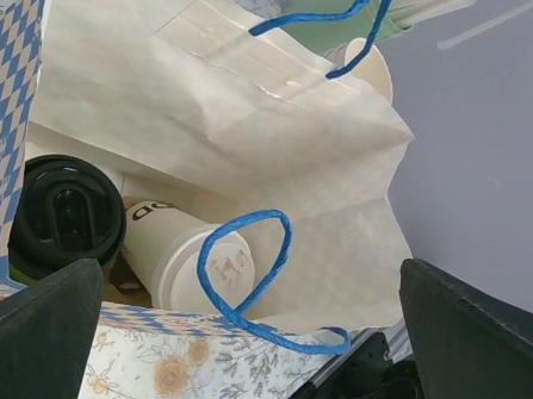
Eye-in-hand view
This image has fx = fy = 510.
Prompt: Which way is the white-lid cup near (163, 238) from the fingertips, left or right, and how far?
Response: left by 0.075 meters

Prompt: I want to know how far the white-lid cup near (163, 238) is from the camera.
Response: 0.409 meters

